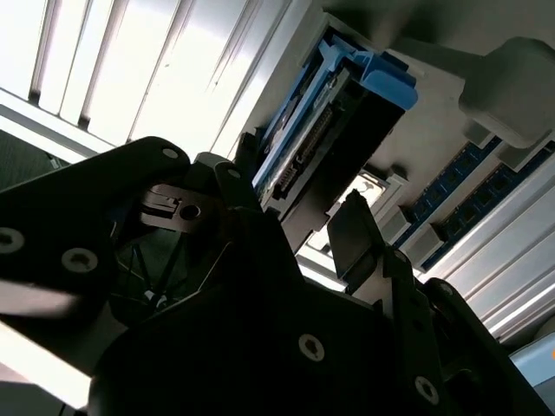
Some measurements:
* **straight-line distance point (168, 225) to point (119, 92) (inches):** 8.2
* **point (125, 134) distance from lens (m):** 0.282
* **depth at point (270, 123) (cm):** 25.7
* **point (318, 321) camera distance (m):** 0.072
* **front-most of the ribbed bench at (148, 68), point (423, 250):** ribbed bench at (148, 68)
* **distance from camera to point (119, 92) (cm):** 26.4
